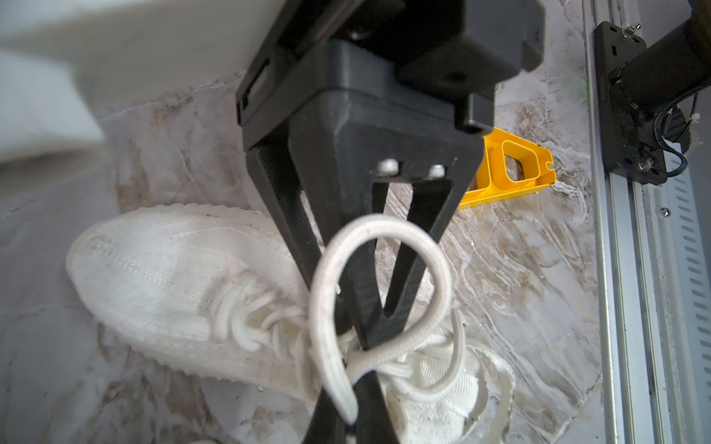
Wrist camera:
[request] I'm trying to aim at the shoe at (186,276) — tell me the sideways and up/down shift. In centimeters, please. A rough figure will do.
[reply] 9 to the left; 1 up
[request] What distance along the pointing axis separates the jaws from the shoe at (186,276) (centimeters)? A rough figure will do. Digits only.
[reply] 5
